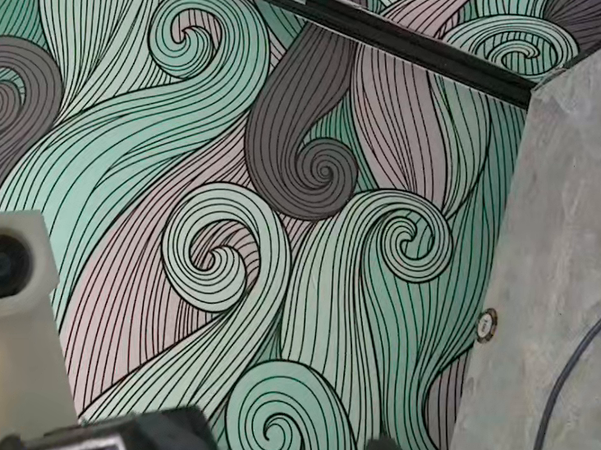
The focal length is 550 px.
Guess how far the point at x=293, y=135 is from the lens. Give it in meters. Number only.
0.795

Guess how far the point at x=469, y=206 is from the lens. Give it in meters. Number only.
0.842

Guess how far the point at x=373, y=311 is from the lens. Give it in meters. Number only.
0.787

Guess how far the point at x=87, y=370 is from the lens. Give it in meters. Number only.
0.680

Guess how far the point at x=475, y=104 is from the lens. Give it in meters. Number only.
0.869

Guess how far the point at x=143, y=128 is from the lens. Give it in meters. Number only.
0.741

